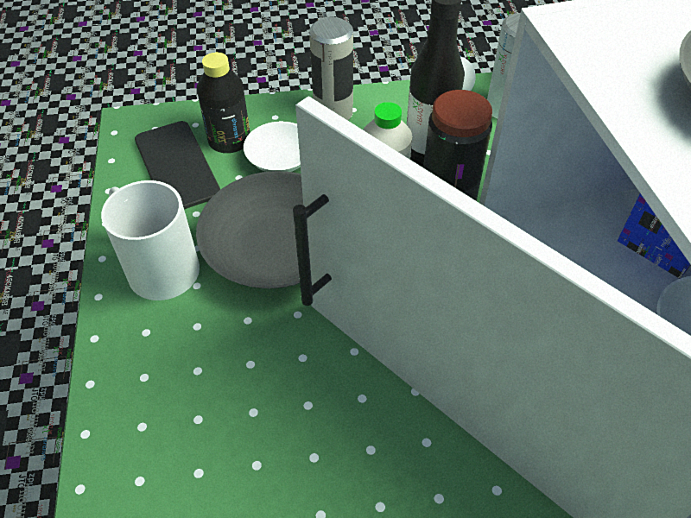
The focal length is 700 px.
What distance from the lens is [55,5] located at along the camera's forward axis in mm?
2211

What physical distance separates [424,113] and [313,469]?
1.333 ft

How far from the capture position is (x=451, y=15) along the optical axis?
70.6cm

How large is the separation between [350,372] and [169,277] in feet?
0.704

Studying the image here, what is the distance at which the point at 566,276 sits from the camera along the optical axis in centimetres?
42.9

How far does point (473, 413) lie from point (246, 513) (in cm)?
22.1

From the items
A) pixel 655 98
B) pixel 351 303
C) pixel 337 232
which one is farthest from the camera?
pixel 351 303

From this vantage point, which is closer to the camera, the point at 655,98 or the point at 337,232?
the point at 655,98

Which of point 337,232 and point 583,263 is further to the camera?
point 583,263

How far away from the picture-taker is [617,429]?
19.12 inches

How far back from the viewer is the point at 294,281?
0.749m

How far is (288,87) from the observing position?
195.6 centimetres

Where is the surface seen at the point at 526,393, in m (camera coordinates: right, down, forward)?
(0.141, 0.105, 0.542)

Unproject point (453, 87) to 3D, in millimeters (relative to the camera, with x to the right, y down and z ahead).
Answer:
(118, -188, 762)

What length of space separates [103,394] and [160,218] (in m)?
0.199

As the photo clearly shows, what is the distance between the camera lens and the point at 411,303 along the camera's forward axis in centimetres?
58.7

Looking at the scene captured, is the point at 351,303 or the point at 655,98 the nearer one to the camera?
the point at 655,98

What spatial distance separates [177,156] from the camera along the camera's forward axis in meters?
0.883

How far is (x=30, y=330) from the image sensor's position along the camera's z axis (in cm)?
147.0

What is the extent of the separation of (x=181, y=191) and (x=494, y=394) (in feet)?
1.516

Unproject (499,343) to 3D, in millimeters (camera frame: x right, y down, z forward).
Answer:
(117, 64, 527)

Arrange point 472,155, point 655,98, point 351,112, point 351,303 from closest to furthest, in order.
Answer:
point 655,98, point 351,303, point 472,155, point 351,112

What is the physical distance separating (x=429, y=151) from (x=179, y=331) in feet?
1.081
